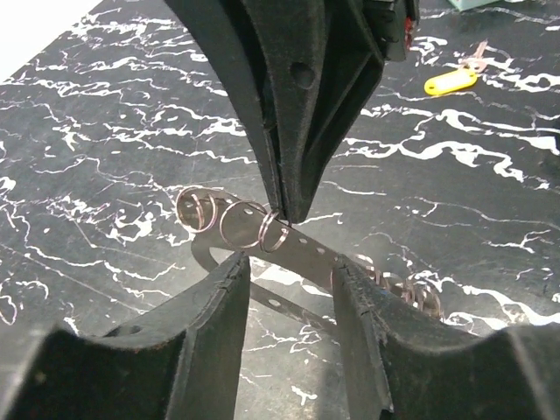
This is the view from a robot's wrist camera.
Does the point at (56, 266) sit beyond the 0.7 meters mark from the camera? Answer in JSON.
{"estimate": false}
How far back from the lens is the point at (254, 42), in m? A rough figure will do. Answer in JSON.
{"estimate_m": 0.11}
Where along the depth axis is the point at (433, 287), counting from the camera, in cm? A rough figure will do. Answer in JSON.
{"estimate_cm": 25}
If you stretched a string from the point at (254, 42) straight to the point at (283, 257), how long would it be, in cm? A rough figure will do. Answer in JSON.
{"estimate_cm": 10}
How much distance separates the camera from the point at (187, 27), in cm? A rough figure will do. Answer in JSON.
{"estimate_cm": 11}
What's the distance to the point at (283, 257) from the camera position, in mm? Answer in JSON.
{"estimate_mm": 183}
